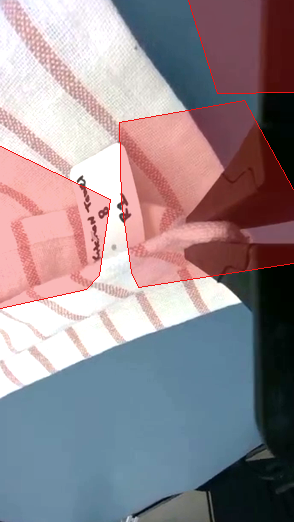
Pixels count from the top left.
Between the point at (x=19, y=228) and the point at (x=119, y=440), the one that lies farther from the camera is the point at (x=119, y=440).
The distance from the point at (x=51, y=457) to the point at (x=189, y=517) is 270 centimeters.
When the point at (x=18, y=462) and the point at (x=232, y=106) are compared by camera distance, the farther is the point at (x=18, y=462).
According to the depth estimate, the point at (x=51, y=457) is 30 centimeters from the camera.
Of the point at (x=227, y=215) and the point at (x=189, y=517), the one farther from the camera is the point at (x=189, y=517).
